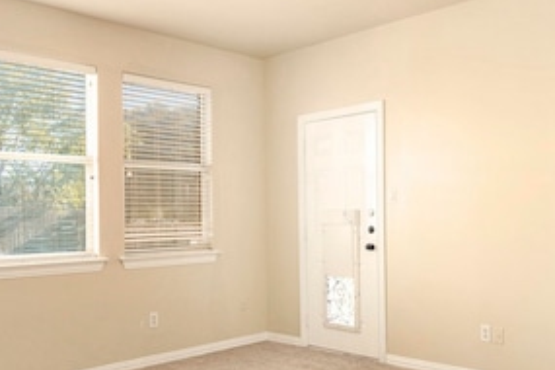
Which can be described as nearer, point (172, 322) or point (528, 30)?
point (528, 30)

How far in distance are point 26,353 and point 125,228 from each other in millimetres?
1187

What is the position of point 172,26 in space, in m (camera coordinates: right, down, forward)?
(-0.86, -1.32, 4.97)

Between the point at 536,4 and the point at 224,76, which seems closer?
the point at 536,4

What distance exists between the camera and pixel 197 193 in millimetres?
5503

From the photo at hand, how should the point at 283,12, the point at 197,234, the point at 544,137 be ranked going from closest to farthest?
the point at 544,137
the point at 283,12
the point at 197,234

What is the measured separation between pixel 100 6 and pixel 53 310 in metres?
2.29

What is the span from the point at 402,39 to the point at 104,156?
259 centimetres

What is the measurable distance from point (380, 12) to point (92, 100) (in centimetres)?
239

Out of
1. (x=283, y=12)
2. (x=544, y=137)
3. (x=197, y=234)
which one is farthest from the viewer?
(x=197, y=234)

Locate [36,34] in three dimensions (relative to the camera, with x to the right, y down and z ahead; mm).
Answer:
(-1772, -1112, 4465)

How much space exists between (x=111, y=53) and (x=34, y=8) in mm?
650

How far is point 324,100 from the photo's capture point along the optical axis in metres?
5.41

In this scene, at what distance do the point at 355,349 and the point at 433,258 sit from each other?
1155 mm

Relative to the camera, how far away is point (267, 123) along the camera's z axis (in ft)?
19.6

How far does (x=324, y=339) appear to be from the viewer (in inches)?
210

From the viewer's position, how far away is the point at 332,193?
5.32 metres

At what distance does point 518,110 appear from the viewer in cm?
404

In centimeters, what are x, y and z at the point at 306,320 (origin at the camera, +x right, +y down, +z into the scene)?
(29, 128, 550)

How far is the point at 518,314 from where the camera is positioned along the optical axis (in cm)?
398

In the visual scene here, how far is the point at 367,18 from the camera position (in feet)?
15.6

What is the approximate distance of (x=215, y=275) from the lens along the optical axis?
5.48 metres

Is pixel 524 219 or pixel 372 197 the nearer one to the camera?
pixel 524 219
